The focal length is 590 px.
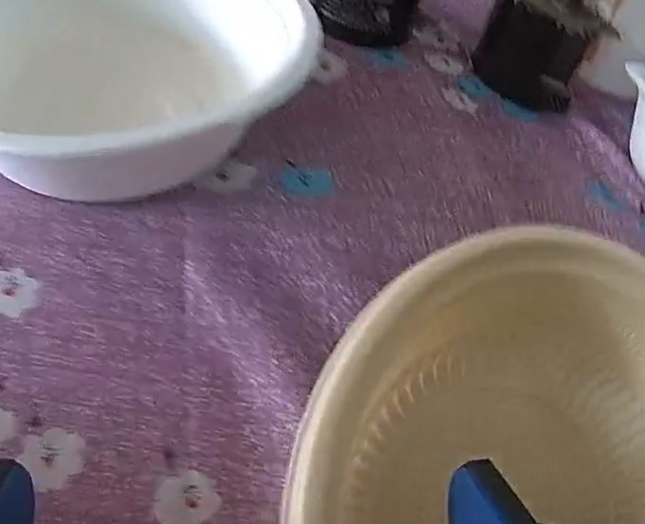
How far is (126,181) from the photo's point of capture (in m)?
0.181

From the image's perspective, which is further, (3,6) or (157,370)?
(3,6)

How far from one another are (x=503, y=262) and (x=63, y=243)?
13.9cm

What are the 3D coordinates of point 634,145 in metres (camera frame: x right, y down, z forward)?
(0.155, -0.059, 0.257)

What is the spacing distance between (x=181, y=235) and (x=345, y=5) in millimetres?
160

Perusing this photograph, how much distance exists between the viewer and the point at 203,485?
14.9 centimetres

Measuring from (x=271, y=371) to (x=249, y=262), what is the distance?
40mm

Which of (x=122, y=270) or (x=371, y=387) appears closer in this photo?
(x=371, y=387)

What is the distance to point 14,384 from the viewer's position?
0.505 feet

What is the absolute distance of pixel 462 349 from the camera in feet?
0.497

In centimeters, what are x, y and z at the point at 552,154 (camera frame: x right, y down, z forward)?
(11.4, -5.3, 27.0)

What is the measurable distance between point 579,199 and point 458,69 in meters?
0.100

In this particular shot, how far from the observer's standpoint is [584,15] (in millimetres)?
265

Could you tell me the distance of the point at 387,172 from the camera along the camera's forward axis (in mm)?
235

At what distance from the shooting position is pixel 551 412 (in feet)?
0.530

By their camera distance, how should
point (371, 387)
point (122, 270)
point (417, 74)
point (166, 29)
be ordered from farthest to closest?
point (417, 74), point (166, 29), point (122, 270), point (371, 387)

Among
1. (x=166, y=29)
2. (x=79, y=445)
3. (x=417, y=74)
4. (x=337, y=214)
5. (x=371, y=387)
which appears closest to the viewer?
(x=371, y=387)

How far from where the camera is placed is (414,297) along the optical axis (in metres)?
0.127

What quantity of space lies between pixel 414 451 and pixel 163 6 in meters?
0.210

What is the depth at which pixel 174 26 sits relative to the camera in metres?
0.242

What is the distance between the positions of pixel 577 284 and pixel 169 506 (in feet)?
0.413

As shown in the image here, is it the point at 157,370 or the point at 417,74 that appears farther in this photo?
the point at 417,74

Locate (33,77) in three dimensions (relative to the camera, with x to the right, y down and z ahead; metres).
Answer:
(-0.120, -0.081, 0.219)
